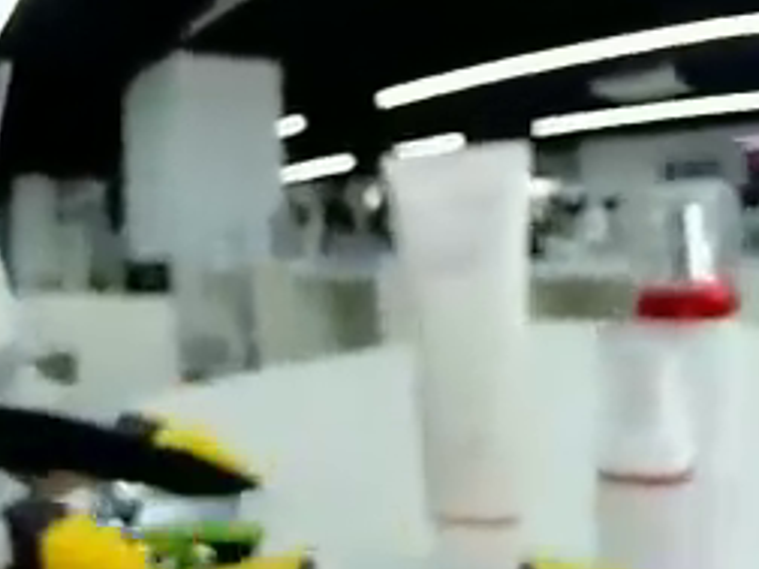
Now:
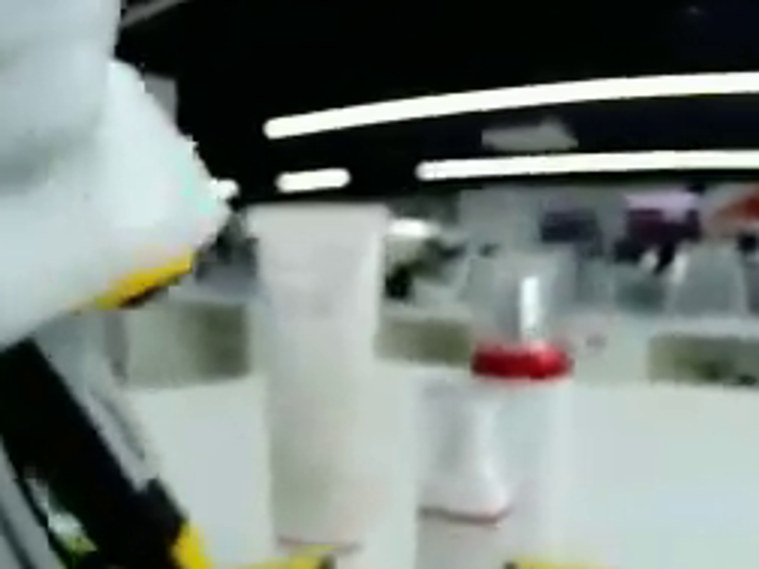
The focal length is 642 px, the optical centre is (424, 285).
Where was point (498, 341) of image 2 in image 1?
[666, 281]
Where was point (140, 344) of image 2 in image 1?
[271, 321]
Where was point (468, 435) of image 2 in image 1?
[649, 386]
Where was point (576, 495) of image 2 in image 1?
[731, 447]
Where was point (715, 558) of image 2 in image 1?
out of view
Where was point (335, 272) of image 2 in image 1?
[478, 224]
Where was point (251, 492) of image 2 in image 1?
[395, 463]
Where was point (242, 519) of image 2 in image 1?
[394, 495]
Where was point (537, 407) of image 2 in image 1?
[713, 353]
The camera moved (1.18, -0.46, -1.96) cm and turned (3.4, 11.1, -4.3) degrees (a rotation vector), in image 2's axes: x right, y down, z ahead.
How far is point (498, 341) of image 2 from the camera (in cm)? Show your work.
In image 1: (666, 281)
Lens distortion: too large to triangulate
Depth ≈ 24.8 cm
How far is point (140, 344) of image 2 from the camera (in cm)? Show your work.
In image 1: (271, 321)
Lens distortion: too large to triangulate
Depth ≈ 347.9 cm
